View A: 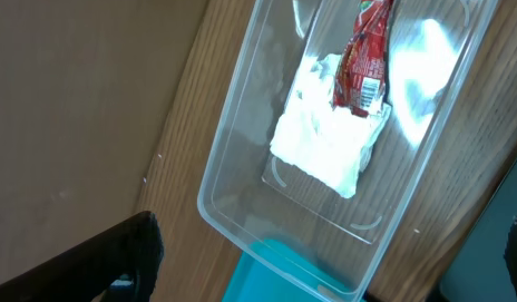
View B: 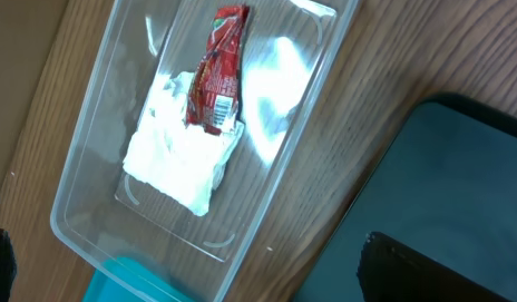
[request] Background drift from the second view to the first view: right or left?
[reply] Right.
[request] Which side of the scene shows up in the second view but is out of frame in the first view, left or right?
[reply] Right.
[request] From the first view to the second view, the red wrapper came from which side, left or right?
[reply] Right.
